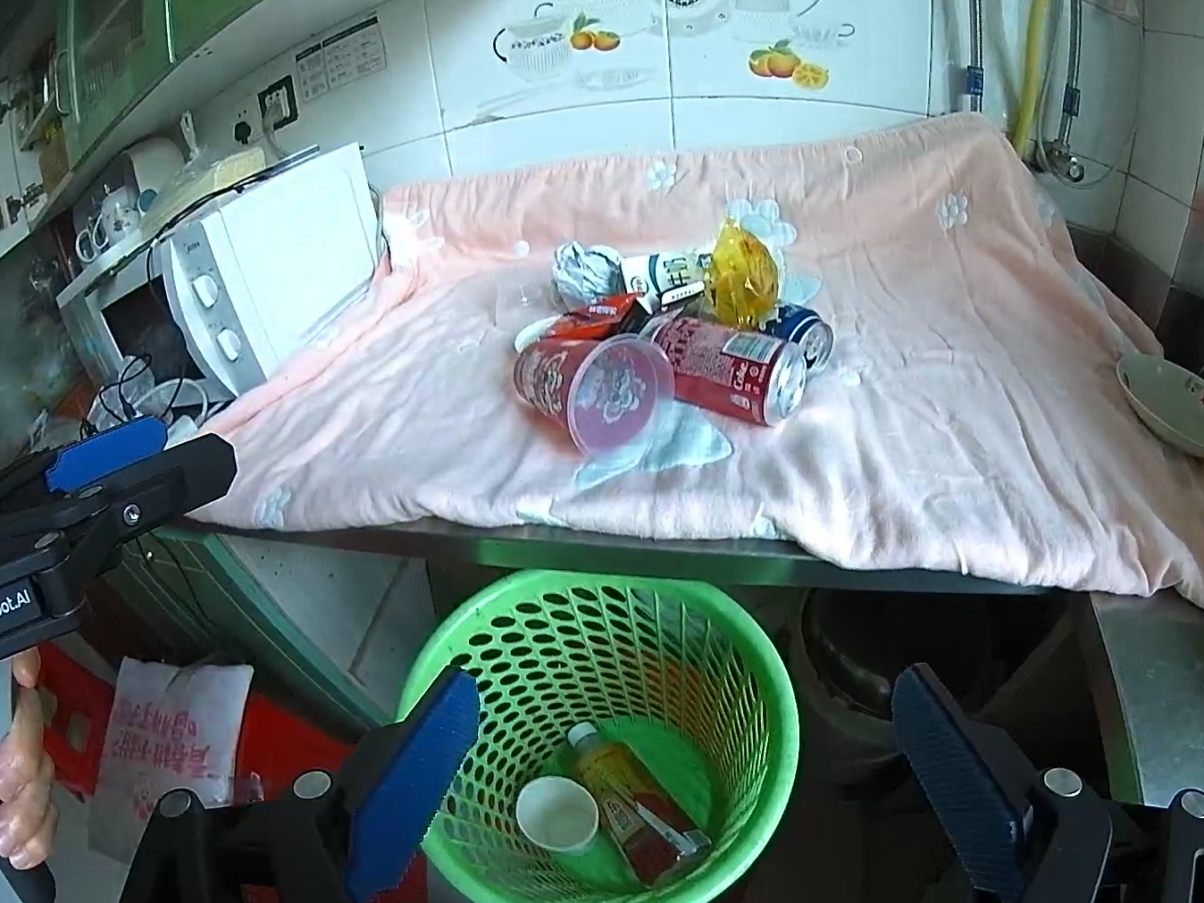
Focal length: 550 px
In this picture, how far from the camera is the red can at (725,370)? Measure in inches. 14.9 in, roughly.
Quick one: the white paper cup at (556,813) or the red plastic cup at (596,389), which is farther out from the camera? It's the white paper cup.
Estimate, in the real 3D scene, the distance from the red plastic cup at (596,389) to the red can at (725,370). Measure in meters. Around 0.092 m.
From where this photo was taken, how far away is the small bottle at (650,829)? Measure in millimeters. It's 422 mm away.
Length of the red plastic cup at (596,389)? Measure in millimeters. Around 113 mm, longest side.
